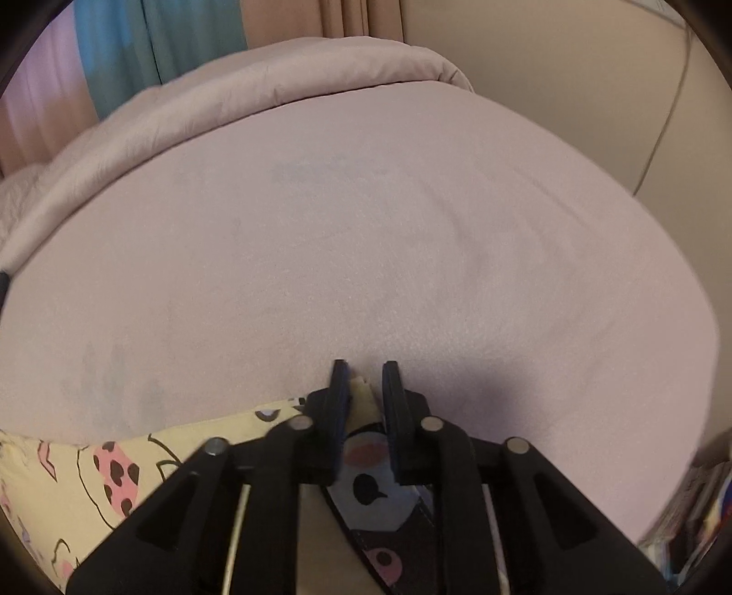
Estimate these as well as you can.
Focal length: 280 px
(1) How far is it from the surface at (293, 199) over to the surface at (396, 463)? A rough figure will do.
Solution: 7 inches.
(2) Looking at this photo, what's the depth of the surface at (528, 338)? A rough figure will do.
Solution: 5 inches.
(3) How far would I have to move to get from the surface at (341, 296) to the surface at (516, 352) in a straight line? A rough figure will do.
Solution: 4 inches.
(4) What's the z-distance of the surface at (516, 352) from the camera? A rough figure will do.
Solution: 5 inches.
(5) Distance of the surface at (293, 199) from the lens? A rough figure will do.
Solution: 8 inches.
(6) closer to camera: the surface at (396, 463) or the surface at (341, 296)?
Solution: The surface at (396, 463).
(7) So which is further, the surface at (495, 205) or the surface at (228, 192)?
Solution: The surface at (228, 192).
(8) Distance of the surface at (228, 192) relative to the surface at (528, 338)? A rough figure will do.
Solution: 10 inches.
